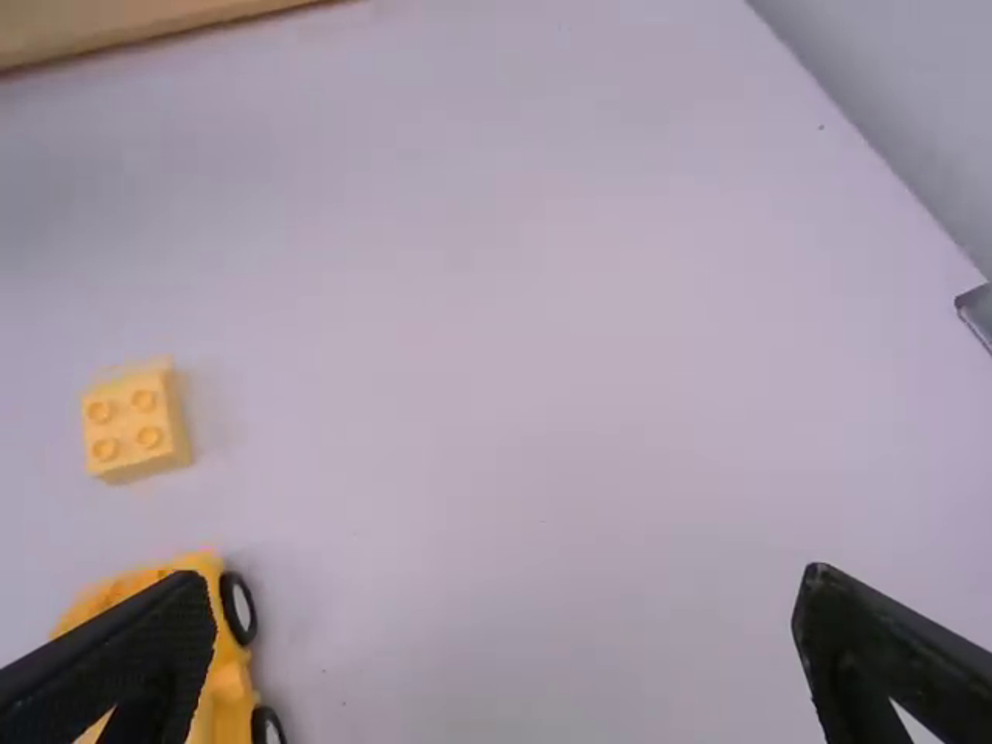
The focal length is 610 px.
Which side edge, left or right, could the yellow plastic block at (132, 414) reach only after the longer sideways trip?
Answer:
Right
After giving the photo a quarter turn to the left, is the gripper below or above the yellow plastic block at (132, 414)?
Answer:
Above
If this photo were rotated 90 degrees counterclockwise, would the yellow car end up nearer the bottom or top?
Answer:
Bottom
